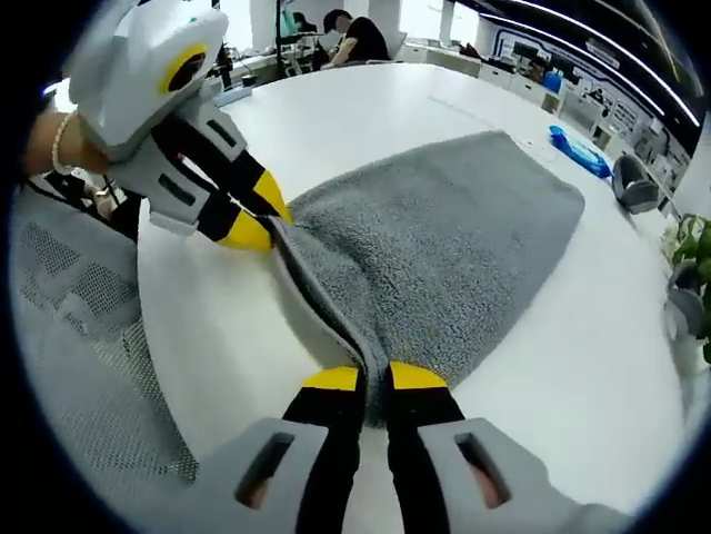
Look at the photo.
### From where this photo was taken, how far away is the towel at column 444, row 245? (in mm) Just the number.
160

